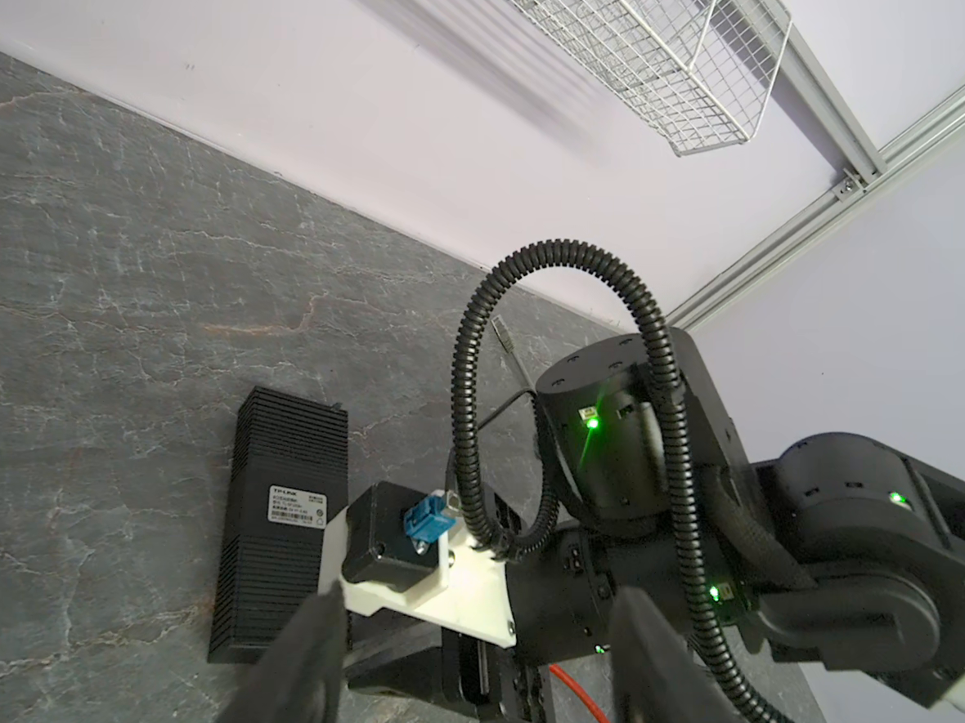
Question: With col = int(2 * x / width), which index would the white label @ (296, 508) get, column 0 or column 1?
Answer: column 0

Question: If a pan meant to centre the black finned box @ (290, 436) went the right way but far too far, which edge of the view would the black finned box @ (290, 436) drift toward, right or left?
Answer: right

